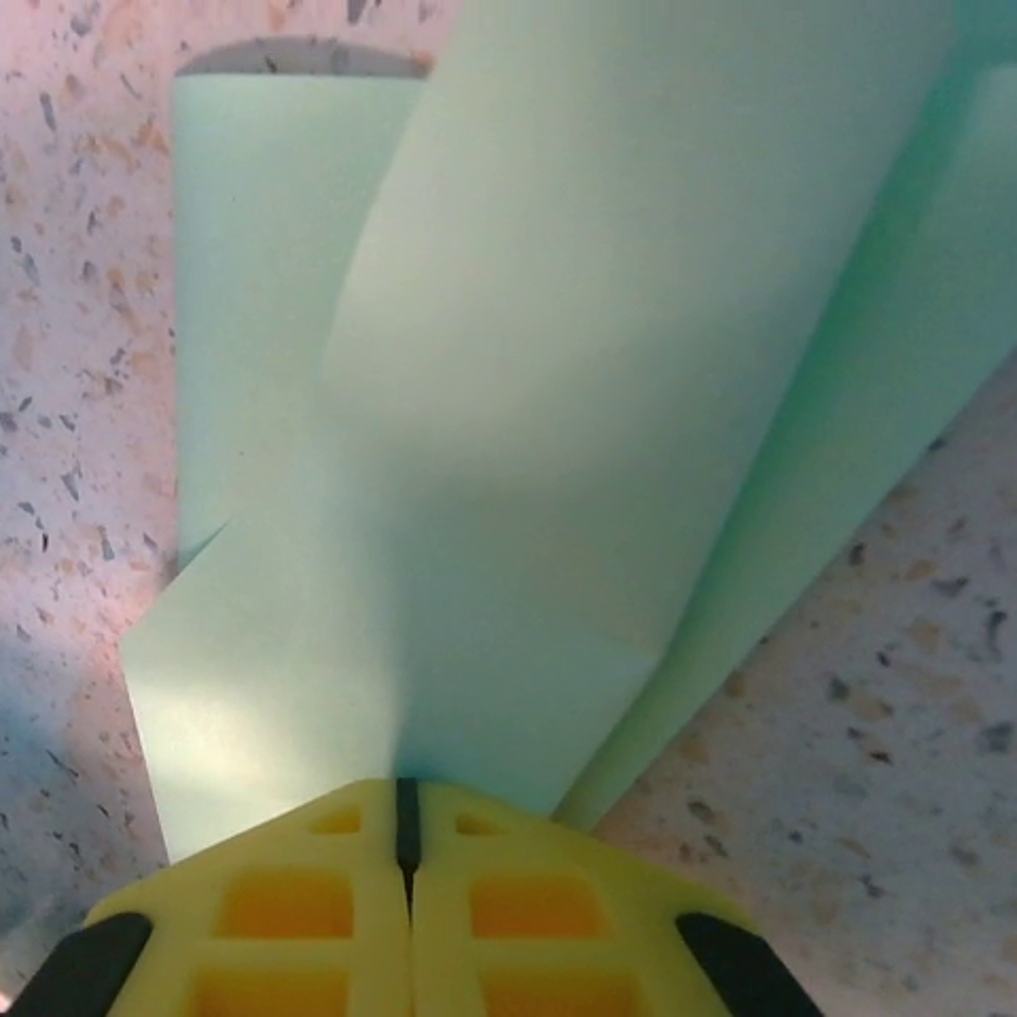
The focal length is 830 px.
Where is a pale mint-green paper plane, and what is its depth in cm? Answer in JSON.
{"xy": [573, 329], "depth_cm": 6.6}
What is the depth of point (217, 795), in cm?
10.7
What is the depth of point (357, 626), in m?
0.09
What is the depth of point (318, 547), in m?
0.09
